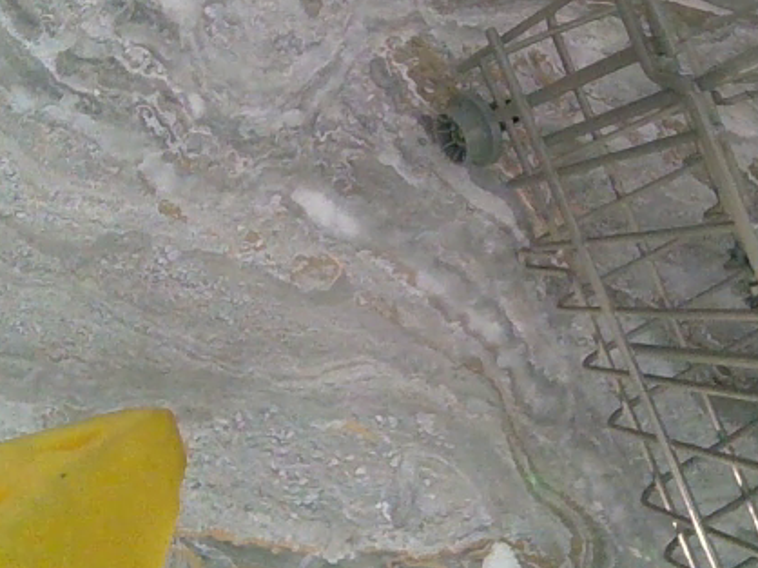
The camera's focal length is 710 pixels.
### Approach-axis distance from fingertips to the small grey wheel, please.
Still 21.9cm.

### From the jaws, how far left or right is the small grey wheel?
0.9cm left or so.

